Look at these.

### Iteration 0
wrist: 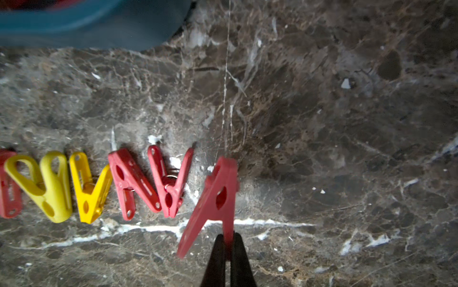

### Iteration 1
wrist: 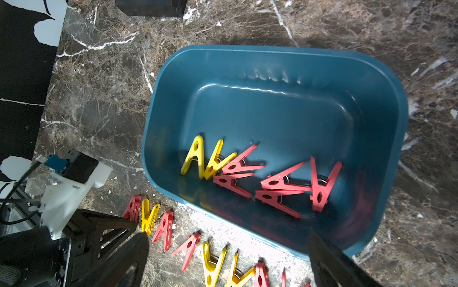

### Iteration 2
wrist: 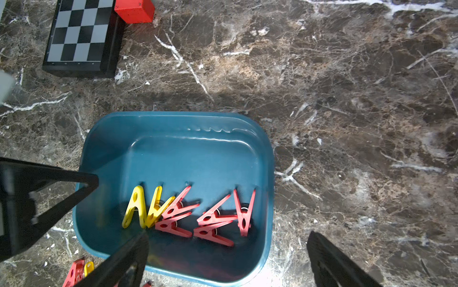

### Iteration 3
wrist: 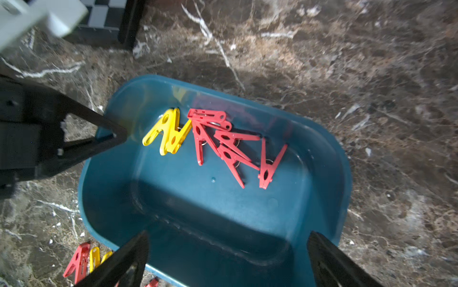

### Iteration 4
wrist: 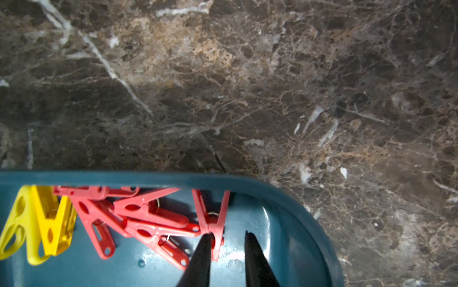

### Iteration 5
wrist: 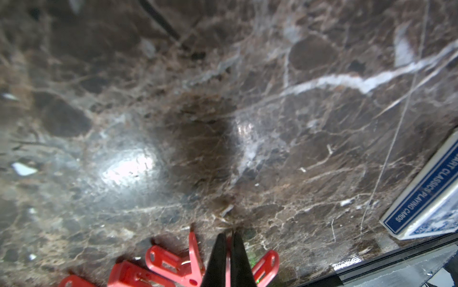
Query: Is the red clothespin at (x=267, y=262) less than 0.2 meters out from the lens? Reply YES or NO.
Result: YES
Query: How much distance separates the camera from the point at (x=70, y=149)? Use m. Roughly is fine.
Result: Roughly 0.07 meters.
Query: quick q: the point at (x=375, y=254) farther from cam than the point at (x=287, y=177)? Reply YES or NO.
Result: YES
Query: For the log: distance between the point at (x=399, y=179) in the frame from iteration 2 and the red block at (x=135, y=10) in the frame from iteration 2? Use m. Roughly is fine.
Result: 0.45 meters
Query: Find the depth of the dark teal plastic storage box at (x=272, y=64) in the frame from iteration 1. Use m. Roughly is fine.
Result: Somewhere near 0.17 meters.
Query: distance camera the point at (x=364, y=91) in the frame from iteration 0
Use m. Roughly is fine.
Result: It's roughly 0.12 meters from the lens.
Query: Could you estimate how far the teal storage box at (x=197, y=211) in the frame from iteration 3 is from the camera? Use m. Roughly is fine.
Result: Its depth is about 0.22 meters.
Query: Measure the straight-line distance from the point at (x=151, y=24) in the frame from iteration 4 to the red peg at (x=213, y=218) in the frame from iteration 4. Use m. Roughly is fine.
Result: That's roughly 0.15 meters.
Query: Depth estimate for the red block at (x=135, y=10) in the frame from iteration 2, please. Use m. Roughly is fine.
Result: Close to 0.28 meters.
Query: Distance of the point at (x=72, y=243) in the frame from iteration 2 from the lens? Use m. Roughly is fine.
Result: Its depth is about 0.28 meters.
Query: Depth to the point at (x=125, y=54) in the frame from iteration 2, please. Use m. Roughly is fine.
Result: Approximately 0.30 meters.
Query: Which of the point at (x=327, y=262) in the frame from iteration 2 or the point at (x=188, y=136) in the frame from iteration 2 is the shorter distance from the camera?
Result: The point at (x=327, y=262) in the frame from iteration 2, I think.
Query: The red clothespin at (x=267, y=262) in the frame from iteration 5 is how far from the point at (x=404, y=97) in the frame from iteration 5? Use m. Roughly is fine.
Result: Approximately 0.12 meters.
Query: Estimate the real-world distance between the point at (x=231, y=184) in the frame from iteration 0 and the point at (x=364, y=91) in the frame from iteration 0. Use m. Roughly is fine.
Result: Just about 0.12 meters.
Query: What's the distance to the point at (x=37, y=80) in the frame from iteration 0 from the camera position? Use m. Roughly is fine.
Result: That's 0.12 meters.
